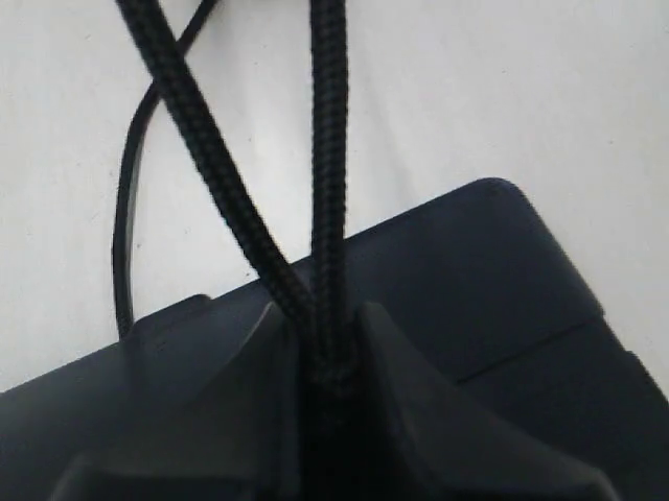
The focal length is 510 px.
Q1. Which of the surface at x=648, y=58 and the surface at x=631, y=352 is at the front, depth-wise? Return JSON.
A1. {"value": "surface at x=631, y=352"}

Q2. In this picture, how far from the camera is the surface at x=286, y=85? Report lengths in cm. Return JSON.
A2. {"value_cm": 28.6}

Q3. Check: the surface at x=376, y=214 nearer than 10 centimeters to camera? Return JSON.
A3. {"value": false}

Q4. From the camera's viewpoint, is the surface at x=250, y=229 closer in than the surface at x=291, y=37? Return JSON.
A4. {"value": true}

Q5. Compute the depth of the surface at x=534, y=31 in camera coordinates. Report lengths in cm. Return JSON.
A5. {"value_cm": 26.8}

Q6. what's the real distance the surface at x=376, y=214 to the surface at x=631, y=352
Report lengths in cm. Return JSON.
A6. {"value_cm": 11.5}

